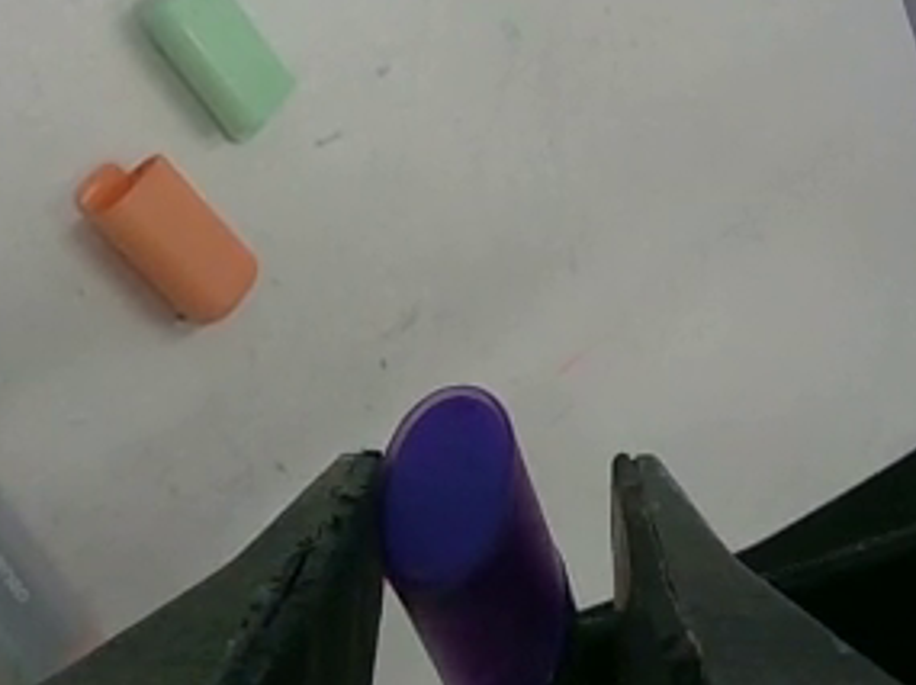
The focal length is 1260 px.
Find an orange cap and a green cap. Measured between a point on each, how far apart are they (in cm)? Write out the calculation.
Orange cap: at (139, 207), depth ~ 29.5 cm
Green cap: at (197, 27), depth ~ 31.3 cm
Difference across the image ~ 4.7 cm
Depth difference = 31.3 - 29.5 = 1.8 cm
Distance = sqrt(difference across the image**2 + depth difference**2) = sqrt(4.7**2 + 1.8**2) = 5.0 cm
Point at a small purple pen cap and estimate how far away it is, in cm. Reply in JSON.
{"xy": [470, 557], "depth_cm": 12.9}
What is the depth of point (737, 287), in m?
0.51
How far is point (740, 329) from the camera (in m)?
0.51
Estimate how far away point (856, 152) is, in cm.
60.1
